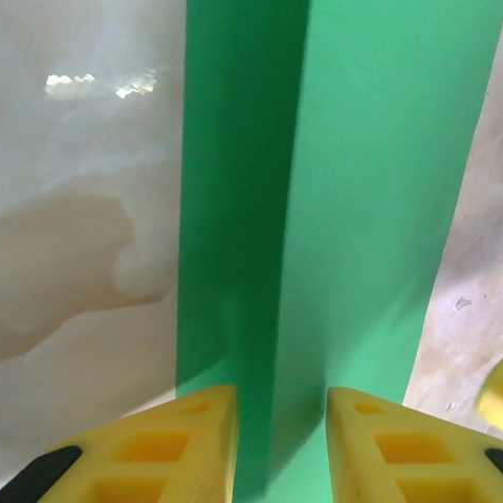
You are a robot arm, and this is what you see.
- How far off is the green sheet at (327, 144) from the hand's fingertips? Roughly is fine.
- It measures 6 cm.
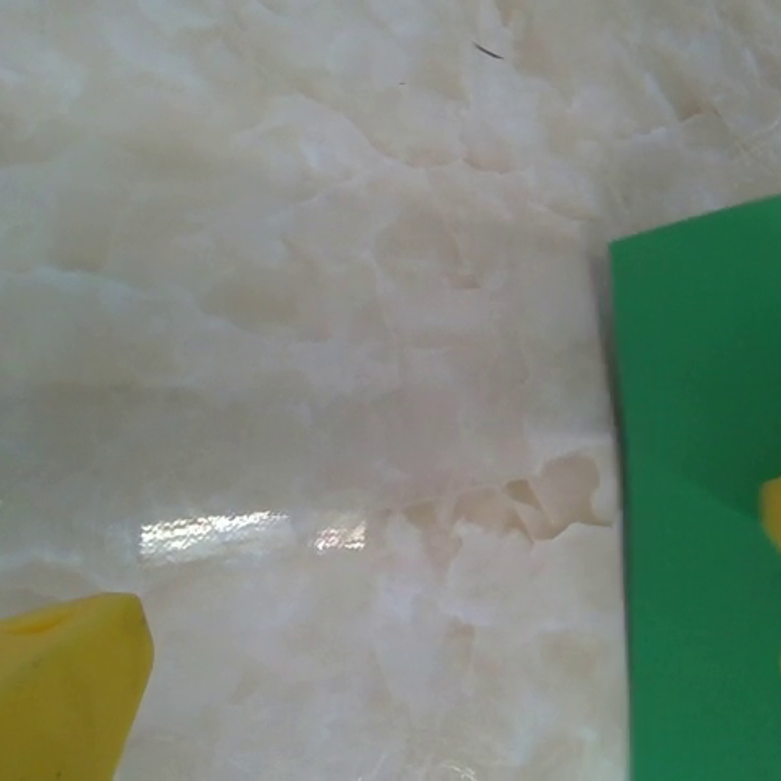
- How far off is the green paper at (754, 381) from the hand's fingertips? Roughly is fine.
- It measures 14 cm.
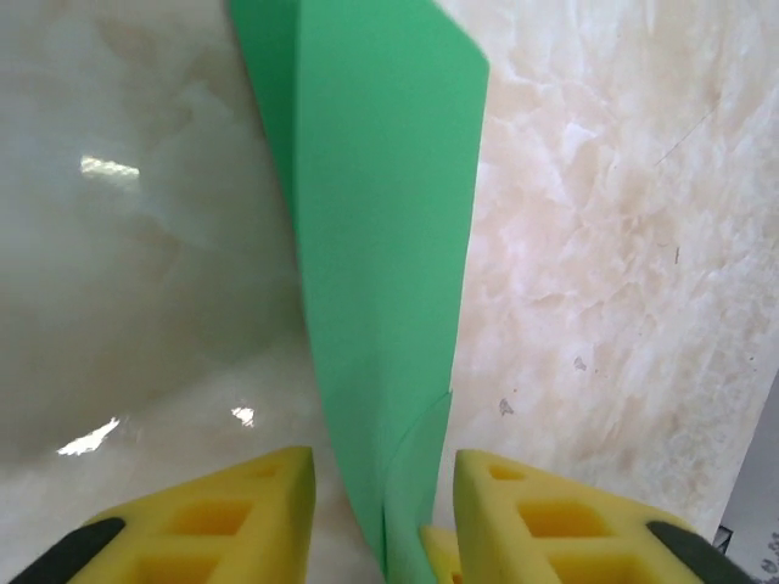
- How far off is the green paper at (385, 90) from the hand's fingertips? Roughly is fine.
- It measures 9 cm.
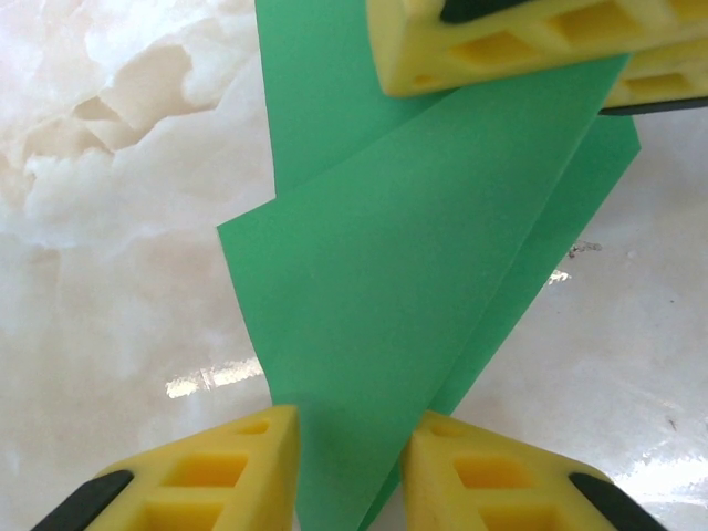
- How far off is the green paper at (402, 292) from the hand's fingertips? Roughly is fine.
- It measures 3 cm.
